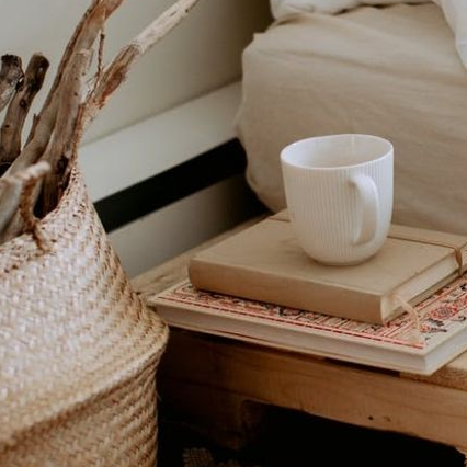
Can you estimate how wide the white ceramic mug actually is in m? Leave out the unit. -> 0.08
